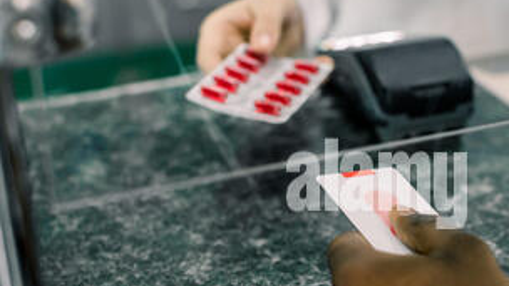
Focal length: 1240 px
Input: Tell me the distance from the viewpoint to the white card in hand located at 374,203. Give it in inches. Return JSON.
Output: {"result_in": 30.0}
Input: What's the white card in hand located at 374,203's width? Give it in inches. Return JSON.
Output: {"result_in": 1.7}
